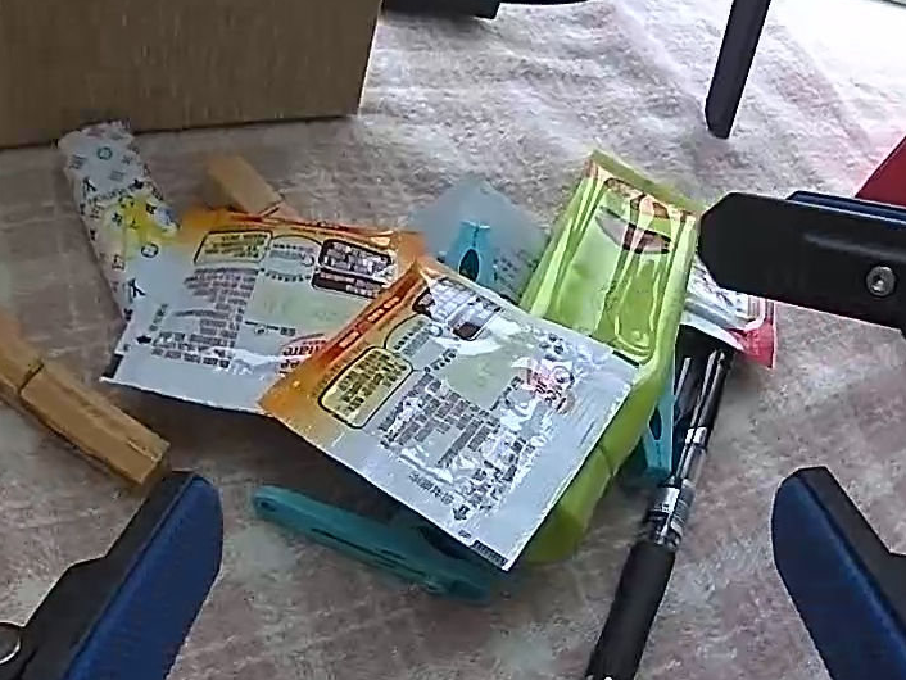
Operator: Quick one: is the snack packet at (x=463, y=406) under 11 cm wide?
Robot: yes
